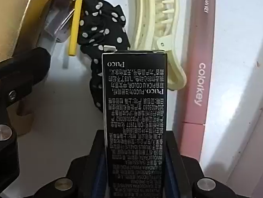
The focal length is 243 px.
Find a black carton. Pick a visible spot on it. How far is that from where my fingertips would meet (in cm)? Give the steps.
Where the fingertips would meet: at (137, 140), depth ≈ 12.9 cm
Black carton: at (134, 152), depth ≈ 9.8 cm
Forward = object depth − fingertip depth = 9.8 − 12.9 = -3.1 cm
Right of the fingertips ≈ -0.2 cm
Down from the fingertips ≈ -0.4 cm
Distance = √(forward² + right² + down²) = √((-3.1)² + (-0.2)² + (-0.4)²) = 3.1 cm
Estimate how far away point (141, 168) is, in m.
0.098
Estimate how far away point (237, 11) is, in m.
0.145
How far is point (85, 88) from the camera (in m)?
0.145
